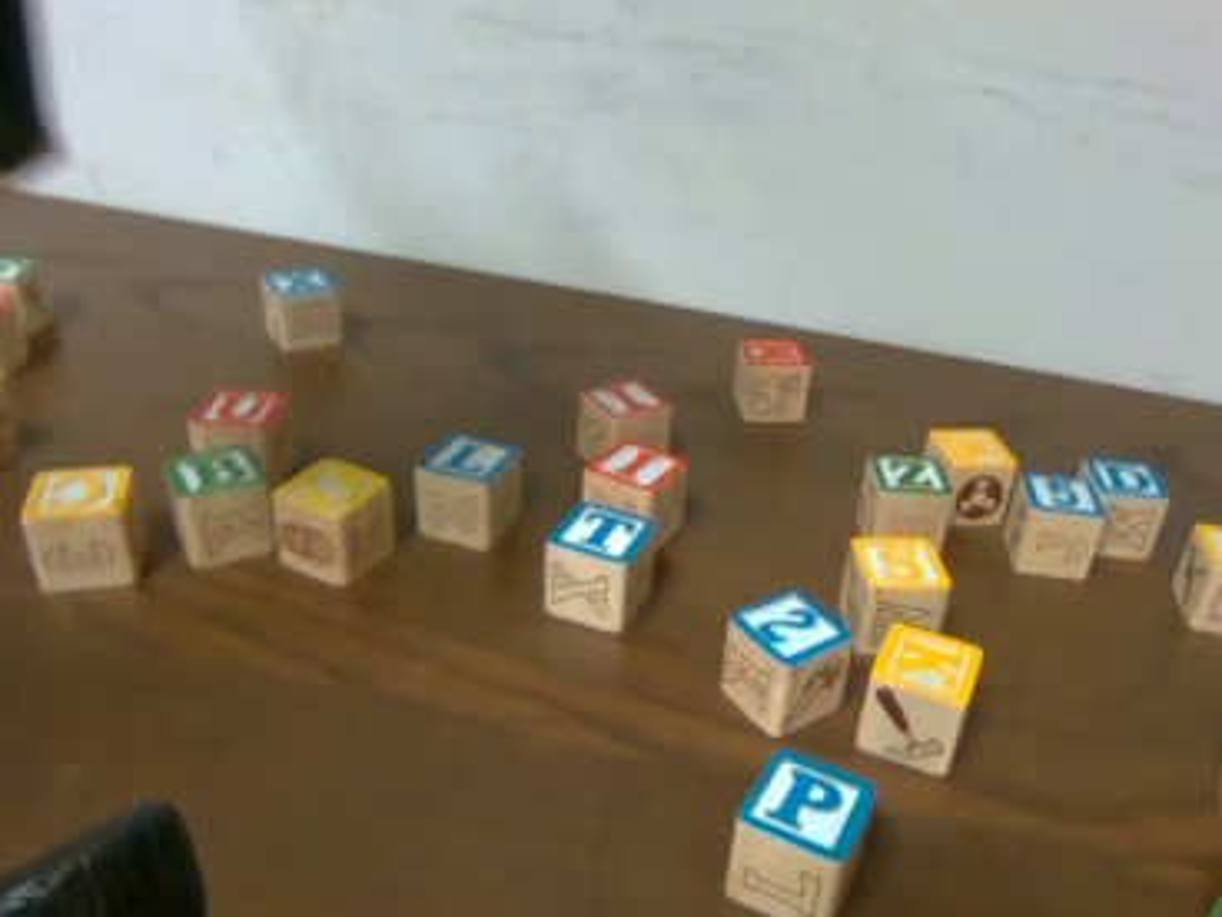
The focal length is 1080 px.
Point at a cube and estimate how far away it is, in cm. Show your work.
Pixel: (805, 809)
Edges: (768, 913), (827, 765)
Apparent span = sqrt((827 - 768)**2 + (913 - 765)**2) = 159 px
Actual span ~ 4.2 cm
Distance = focal length * actual span / apparent span = 1080 * 4.2 / 159 = 28.5 cm
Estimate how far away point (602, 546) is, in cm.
36.3
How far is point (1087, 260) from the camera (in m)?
0.572
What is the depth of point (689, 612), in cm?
39.0
